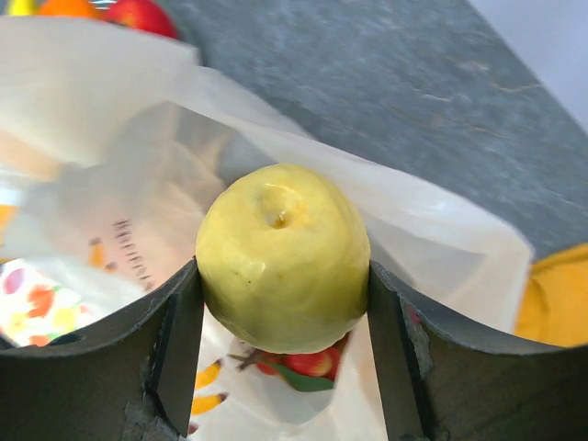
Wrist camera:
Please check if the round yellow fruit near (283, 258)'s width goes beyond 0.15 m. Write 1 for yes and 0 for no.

0

